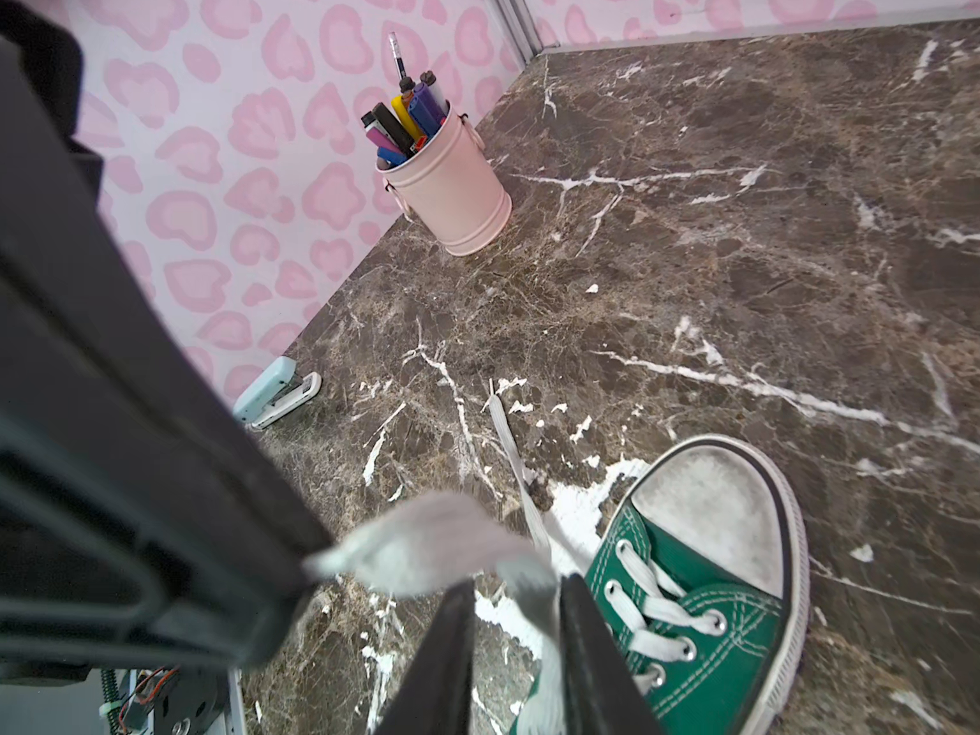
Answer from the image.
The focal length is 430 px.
Q1. Suppose something hits the yellow tube at x=396, y=103 on the side next to the shoe at x=698, y=568. Does the yellow tube at x=396, y=103 move right or left in the image?
A1. left

Q2. If this photo were flipped upside down, would the shoe at x=698, y=568 appear above the yellow tube at x=396, y=103?
A2. yes

Q3. Suppose the yellow tube at x=396, y=103 is moved to where the shoe at x=698, y=568 now sits. Which way does it go in the image, right or left?
A3. right

Q4. If the items were listed from top to bottom as they appear in the image, would the shoe at x=698, y=568 come after the yellow tube at x=396, y=103?
A4. yes

Q5. Suppose a person claims the yellow tube at x=396, y=103 is farther from the lens than the shoe at x=698, y=568. Is that person wrong or right?
A5. right

